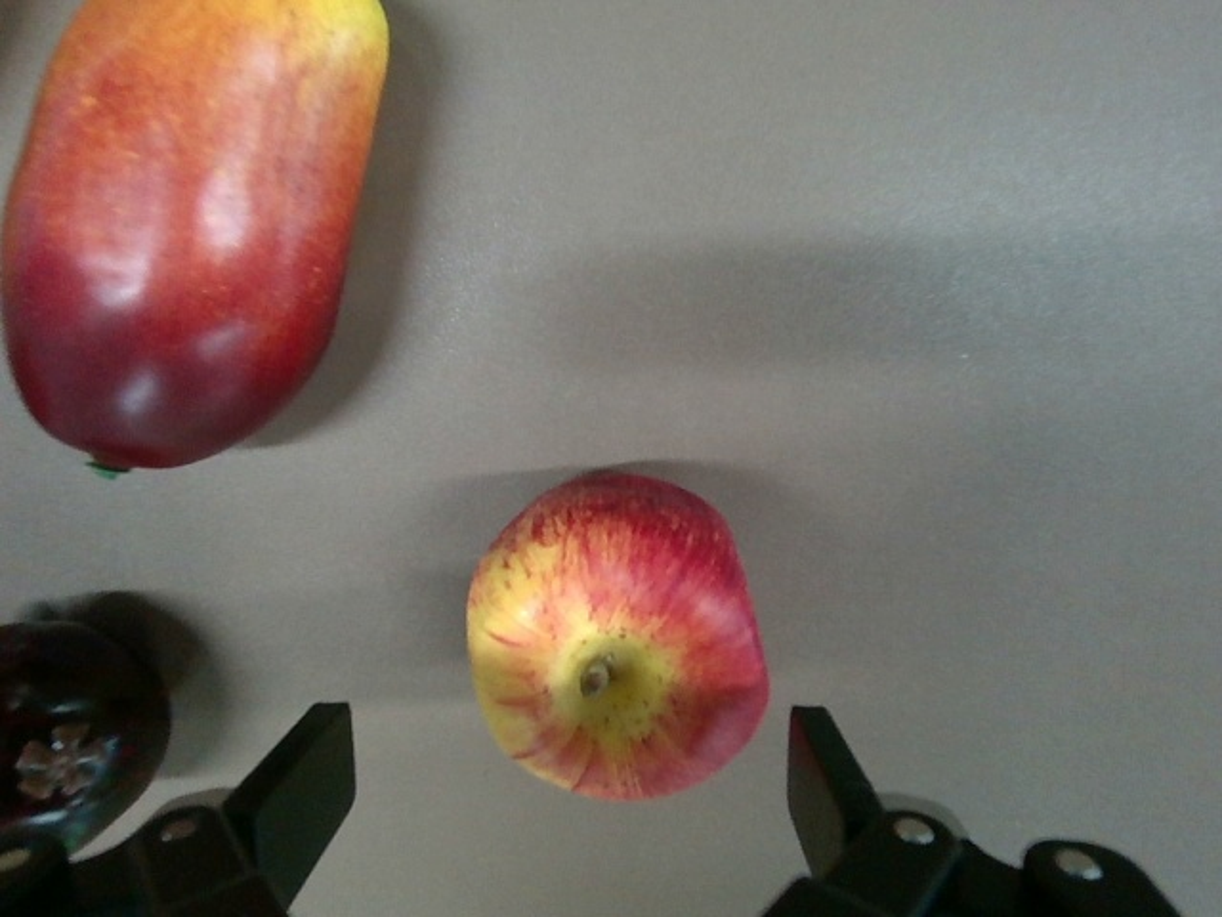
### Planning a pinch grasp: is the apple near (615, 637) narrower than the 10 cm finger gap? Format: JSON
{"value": true}

